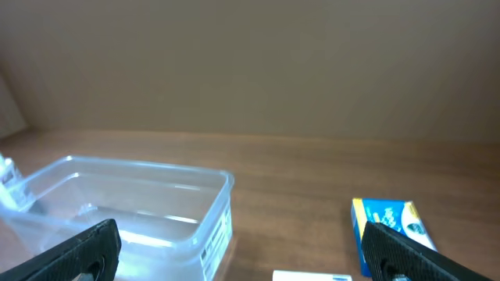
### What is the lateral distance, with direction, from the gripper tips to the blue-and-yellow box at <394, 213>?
right: 195 millimeters

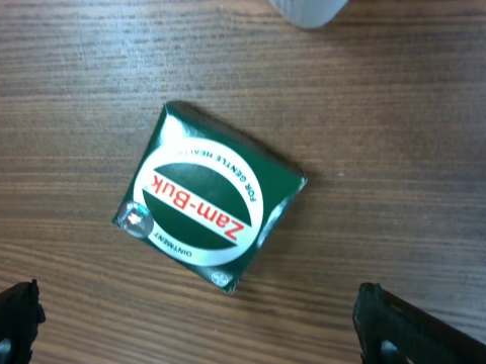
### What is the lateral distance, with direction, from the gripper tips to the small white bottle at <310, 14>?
right: 45 millimeters

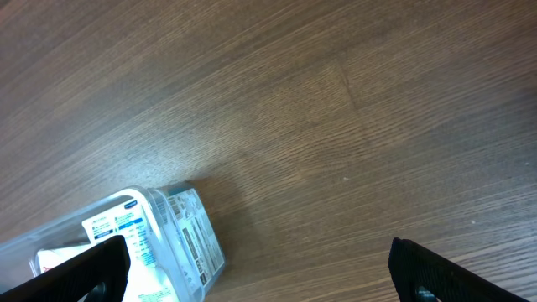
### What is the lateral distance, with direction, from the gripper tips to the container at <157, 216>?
left: 95 millimeters

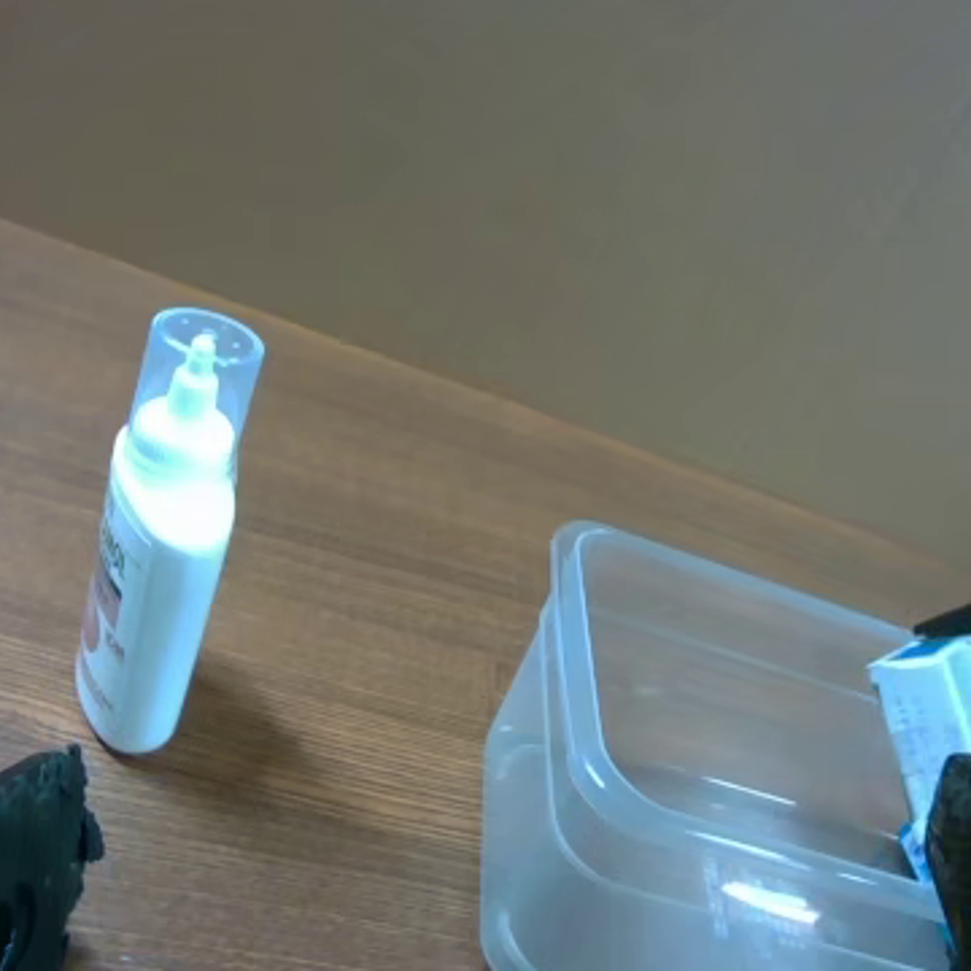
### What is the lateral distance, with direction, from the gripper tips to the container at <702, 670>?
right: 74 millimeters

